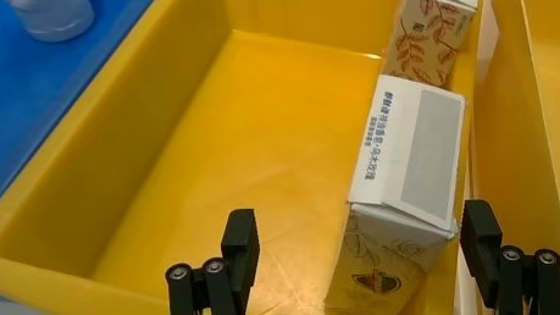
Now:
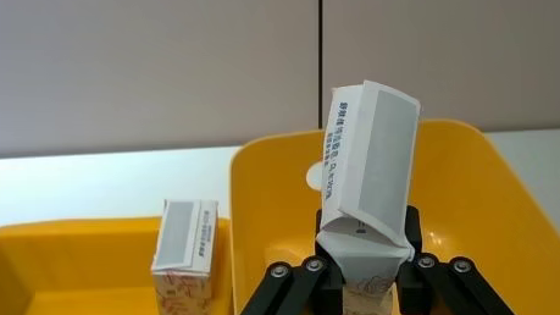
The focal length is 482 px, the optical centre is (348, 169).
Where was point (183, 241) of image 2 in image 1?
out of view
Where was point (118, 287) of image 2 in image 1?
[319, 44]
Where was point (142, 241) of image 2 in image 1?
out of view
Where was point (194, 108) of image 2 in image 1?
out of view
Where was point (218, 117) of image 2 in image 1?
out of view
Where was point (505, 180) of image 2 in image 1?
out of view
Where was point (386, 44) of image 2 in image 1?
out of view
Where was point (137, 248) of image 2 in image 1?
out of view
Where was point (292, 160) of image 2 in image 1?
out of view
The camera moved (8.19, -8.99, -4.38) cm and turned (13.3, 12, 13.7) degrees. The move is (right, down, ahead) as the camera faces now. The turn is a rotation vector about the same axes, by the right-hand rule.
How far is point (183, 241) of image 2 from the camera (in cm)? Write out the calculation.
In image 1: out of view, so can't triangulate
Estimated depth: about 30.0 cm
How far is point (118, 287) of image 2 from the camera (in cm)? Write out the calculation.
In image 1: (319, 44)
Lens distortion: small
Without the rotation = (319, 44) rotated by (-13.3, -12, -13.7) degrees = (202, 178)
Parallax in y = 178 - 287 = -109 px
Pixels from centre = 178 - 169 = 9 px
Depth = (focal length * move down - pixels from centre * move ahead) / parallax = (482 * (-8.99) - 9 * (-4.38)) / (-109) = (-4333.18 - (-39.42)) / (-109) = -4293.76 / (-109) = 39.4 cm
